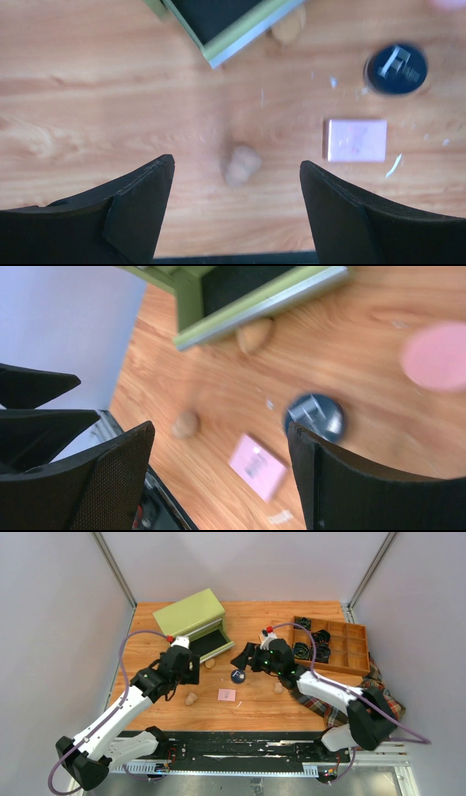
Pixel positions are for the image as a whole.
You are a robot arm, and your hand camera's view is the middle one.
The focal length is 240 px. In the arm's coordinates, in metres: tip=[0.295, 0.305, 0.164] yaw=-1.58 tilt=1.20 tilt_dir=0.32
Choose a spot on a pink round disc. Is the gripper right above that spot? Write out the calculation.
Pink round disc: at (437, 356)
Going straight down, the gripper lands at: (313, 436)
Offset right in the picture ≈ 0.114 m
Offset up in the picture ≈ 0.058 m
Picture right, in the arm's axes = (cos(yaw), sin(yaw)) = (cos(-1.58), sin(-1.58)) = (-0.009, -1.000)
Picture up, in the arm's axes = (-sin(yaw), cos(yaw)) = (1.000, -0.009)
Move = offset right × picture right + offset up × picture up = 0.114 × (-0.009, -1.000) + 0.058 × (1.000, -0.009) = (0.057, -0.115) m
Target = tip + move = (0.295, 0.305) + (0.057, -0.115) = (0.352, 0.190) m
Distance to move = √(0.057² + (-0.115)²) = 0.128 m
Lined up (within 0.02 m)? 0.128 ≥ 0.02, so no
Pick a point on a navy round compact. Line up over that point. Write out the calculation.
Navy round compact: at (314, 417)
Going straight down, the gripper lands at: (313, 436)
Offset right in the picture ≈ 0.013 m
Offset up in the picture ≈ 0.017 m
Picture right, in the arm's axes = (cos(yaw), sin(yaw)) = (cos(-1.58), sin(-1.58)) = (-0.009, -1.000)
Picture up, in the arm's axes = (-sin(yaw), cos(yaw)) = (1.000, -0.009)
Move = offset right × picture right + offset up × picture up = 0.013 × (-0.009, -1.000) + 0.017 × (1.000, -0.009) = (0.017, -0.013) m
Target = tip + move = (0.295, 0.305) + (0.017, -0.013) = (0.312, 0.292) m
Distance to move = √(0.017² + (-0.013)²) = 0.021 m
Already lined up (within 0.02 m)? 0.021 ≥ 0.02, so no
